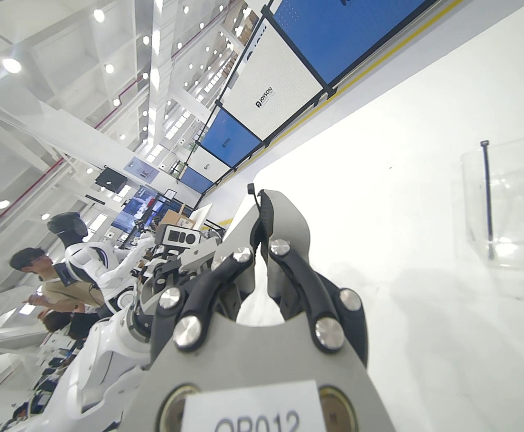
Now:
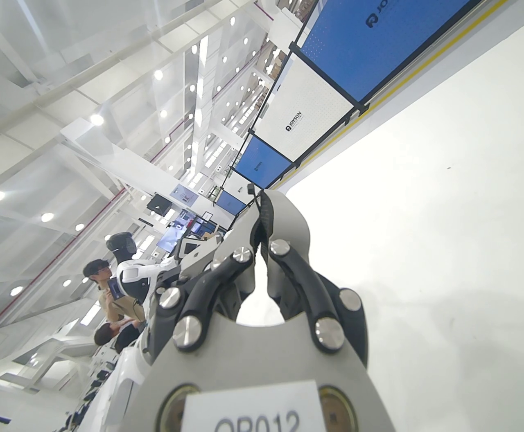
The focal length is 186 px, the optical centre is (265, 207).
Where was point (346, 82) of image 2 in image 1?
[318, 61]
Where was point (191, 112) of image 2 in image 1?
[145, 70]
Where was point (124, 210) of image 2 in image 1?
[64, 185]
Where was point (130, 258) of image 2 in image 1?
[80, 241]
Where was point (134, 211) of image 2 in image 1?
[78, 186]
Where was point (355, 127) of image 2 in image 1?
[324, 109]
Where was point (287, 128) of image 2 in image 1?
[257, 104]
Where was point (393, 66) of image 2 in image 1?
[361, 51]
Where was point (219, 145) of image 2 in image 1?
[181, 115]
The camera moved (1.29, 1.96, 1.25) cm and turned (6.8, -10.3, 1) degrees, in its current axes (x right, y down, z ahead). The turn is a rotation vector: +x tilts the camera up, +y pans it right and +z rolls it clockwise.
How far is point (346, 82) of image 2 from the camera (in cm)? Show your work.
Match in image 1: (318, 61)
Lens distortion: small
Without the rotation = (318, 61) rotated by (-6.8, 10.3, -1) degrees = (348, 85)
Disparity in y = 85 - 82 = 3 px, too small to triangulate
Depth ~ 210.0 cm
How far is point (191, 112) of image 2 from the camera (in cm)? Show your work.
Match in image 1: (145, 70)
Lens distortion: small
Without the rotation = (145, 70) rotated by (-6.8, 10.3, -1) degrees = (192, 113)
Disparity in x = 192 - 191 = 1 px, too small to triangulate
Depth ~ 686.5 cm
